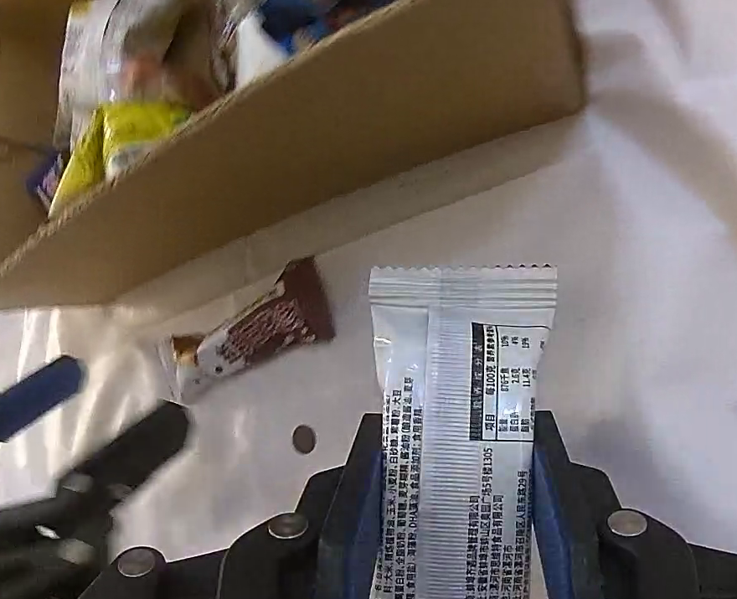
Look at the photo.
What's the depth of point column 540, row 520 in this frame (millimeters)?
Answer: 87 millimeters
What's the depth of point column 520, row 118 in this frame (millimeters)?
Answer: 151 millimeters
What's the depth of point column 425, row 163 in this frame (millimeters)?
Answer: 174 millimeters
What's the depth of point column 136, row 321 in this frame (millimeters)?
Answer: 254 millimeters
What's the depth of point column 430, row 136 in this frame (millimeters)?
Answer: 156 millimeters
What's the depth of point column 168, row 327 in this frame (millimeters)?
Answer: 237 millimeters
